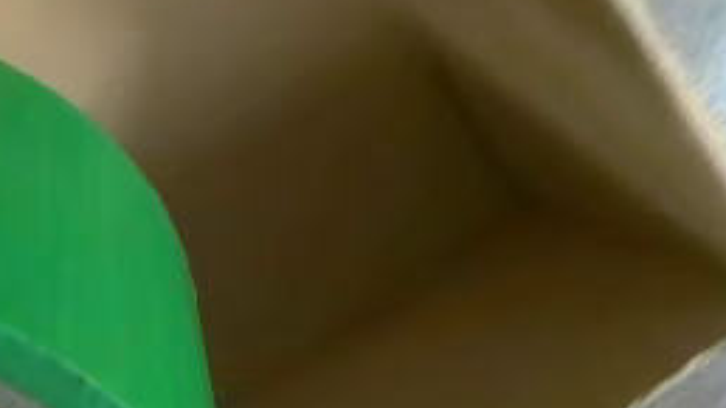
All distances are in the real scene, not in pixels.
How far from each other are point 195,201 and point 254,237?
1.7cm

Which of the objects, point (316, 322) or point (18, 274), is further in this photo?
point (316, 322)

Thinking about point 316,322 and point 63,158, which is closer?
point 63,158

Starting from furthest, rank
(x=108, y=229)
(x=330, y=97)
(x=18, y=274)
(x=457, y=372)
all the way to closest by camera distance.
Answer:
(x=330, y=97) > (x=457, y=372) > (x=108, y=229) > (x=18, y=274)

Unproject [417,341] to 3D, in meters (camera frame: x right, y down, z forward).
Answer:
(0.011, 0.030, 0.202)

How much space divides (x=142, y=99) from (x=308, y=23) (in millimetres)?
44

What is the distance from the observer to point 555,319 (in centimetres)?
17.2

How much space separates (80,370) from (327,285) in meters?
0.163

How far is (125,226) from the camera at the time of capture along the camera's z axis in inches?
3.75

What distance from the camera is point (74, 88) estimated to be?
21.0cm

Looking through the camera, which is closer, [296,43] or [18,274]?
[18,274]

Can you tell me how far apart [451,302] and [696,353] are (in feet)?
0.272

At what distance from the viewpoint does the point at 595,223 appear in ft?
0.651

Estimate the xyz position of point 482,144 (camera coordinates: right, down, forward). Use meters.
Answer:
(0.028, -0.015, 0.231)

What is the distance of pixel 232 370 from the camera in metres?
0.227

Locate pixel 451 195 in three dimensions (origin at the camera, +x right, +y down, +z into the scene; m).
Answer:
(0.021, -0.002, 0.232)

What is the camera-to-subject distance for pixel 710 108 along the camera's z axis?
0.788ft

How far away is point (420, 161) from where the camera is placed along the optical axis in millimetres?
229

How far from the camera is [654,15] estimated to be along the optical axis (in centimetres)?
23.4

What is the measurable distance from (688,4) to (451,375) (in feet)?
0.386

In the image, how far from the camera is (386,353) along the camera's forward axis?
20.6 cm

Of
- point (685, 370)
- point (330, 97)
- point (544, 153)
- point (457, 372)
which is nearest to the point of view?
point (685, 370)

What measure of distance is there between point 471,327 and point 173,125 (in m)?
0.083
